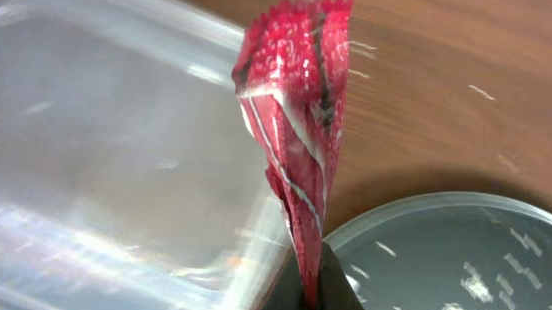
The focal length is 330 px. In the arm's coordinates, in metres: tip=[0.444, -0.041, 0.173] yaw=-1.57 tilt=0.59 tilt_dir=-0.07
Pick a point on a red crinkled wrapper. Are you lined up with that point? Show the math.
Red crinkled wrapper: at (291, 68)
Going straight down, the gripper lands at: (304, 214)
Error right in the image ≈ -0.006 m
Error up in the image ≈ 0.052 m
Image right, in the arm's axes = (cos(yaw), sin(yaw)) = (cos(-1.57), sin(-1.57)) = (0.001, -1.000)
Image up, in the arm's axes = (-sin(yaw), cos(yaw)) = (1.000, 0.001)
Move = error right × image right + error up × image up = -0.006 × (0.001, -1.000) + 0.052 × (1.000, 0.001) = (0.052, 0.006) m
Goal = tip + move = (0.444, -0.041) + (0.052, 0.006) = (0.496, -0.035) m
Length of the move = √(0.052² + 0.006²) = 0.052 m
Lined up (within 0.02 m)? 0.052 ≥ 0.02, so no
